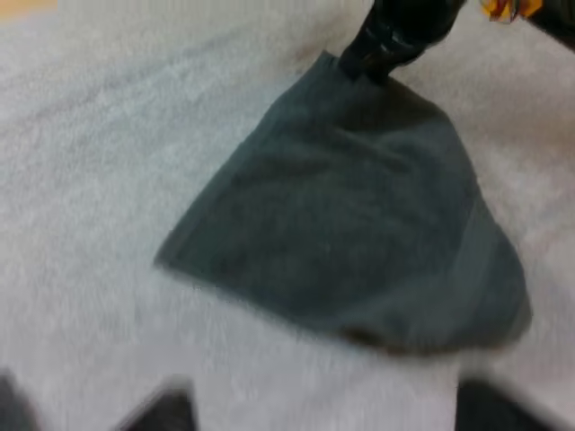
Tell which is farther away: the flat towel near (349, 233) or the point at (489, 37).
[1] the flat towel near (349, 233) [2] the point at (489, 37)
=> 2
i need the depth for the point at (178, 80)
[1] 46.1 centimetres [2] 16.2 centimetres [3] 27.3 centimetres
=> 1
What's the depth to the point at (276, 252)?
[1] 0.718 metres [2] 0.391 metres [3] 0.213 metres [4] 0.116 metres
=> 2
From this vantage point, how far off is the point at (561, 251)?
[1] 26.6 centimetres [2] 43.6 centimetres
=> 2
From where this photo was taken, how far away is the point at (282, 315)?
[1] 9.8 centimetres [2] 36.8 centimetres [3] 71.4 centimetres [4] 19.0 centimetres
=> 2
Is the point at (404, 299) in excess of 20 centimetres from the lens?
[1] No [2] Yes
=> 2
